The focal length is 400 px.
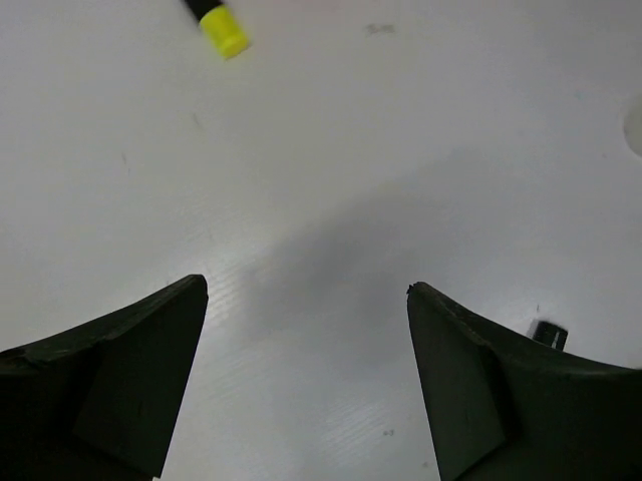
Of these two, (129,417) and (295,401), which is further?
(295,401)

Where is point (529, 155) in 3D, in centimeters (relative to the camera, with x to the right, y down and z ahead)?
(18.2, -7.7, 34.2)

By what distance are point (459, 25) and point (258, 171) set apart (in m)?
0.221

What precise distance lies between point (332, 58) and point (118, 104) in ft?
0.583

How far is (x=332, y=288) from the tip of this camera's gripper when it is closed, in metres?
0.170

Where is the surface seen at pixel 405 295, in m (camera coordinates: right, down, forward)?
(0.069, 0.042, 0.324)

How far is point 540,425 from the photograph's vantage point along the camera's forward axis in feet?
0.196

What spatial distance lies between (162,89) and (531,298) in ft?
1.156

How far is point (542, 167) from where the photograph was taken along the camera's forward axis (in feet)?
1.125

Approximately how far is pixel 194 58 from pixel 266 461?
32.7cm

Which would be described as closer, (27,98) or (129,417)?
(129,417)

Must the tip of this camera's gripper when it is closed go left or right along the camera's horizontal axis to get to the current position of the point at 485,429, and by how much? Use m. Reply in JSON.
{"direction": "right", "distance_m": 0.039}

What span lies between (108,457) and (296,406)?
9.50 inches

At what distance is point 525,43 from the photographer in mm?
349

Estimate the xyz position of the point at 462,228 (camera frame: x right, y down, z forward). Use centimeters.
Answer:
(12.0, -1.3, 33.2)

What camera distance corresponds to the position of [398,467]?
1.033 ft

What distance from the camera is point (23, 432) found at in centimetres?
6.1

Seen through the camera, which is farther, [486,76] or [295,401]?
[486,76]

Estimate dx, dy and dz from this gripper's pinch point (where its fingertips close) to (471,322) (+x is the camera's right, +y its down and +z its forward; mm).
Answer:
(45, 3, -49)

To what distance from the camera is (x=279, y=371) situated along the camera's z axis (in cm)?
31.0

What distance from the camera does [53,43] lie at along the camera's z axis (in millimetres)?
309

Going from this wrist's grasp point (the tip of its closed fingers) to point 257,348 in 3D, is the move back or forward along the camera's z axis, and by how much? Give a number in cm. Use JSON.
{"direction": "forward", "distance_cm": 16.0}

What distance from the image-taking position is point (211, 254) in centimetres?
31.1

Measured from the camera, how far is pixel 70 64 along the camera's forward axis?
30.9cm

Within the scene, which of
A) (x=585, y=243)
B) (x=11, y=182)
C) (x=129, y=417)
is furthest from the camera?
(x=585, y=243)

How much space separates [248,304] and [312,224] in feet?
0.266

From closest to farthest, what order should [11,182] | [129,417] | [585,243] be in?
[129,417] → [11,182] → [585,243]
